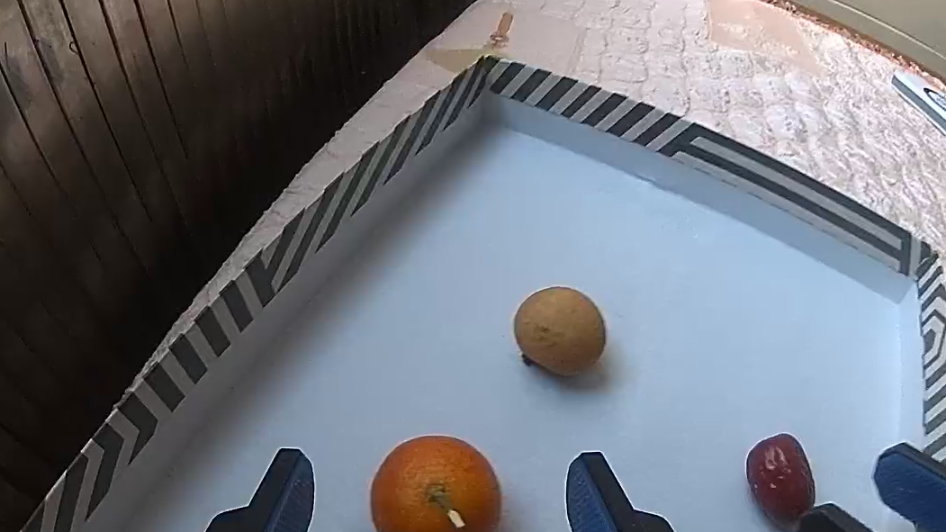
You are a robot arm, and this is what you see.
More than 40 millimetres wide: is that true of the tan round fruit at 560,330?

No.

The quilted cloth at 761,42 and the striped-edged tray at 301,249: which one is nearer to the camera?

The striped-edged tray.

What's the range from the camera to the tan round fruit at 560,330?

Approx. 16 centimetres.

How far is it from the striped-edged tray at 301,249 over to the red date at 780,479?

Approx. 16 centimetres.

